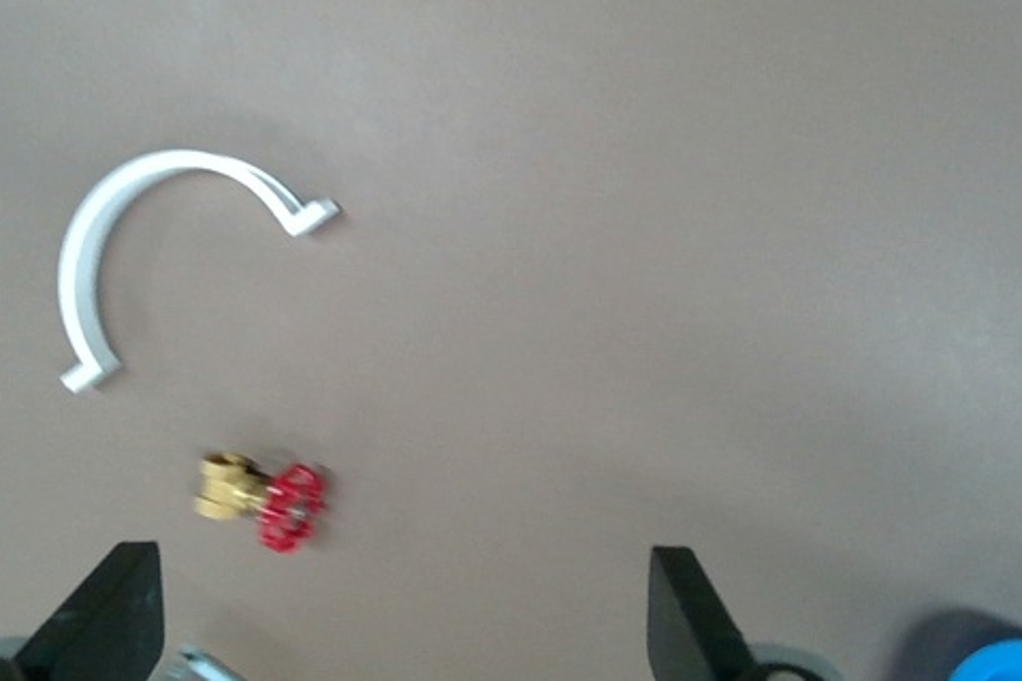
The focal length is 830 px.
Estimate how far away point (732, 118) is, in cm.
46.5
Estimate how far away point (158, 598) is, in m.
0.153
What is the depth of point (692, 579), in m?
0.135
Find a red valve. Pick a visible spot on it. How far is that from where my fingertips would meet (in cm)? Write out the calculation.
Where the fingertips would meet: at (405, 591), depth ≈ 16.4 cm
Red valve: at (286, 519), depth ≈ 47.3 cm
Ahead = object depth − fingertip depth = 47.3 − 16.4 = 30.9 cm
Right of the fingertips ≈ -8.7 cm
Down from the fingertips ≈ 7.6 cm
Distance = √(ahead² + right² + down²) = √(30.9² + (-8.7)² + 7.6²) = 33.0 cm
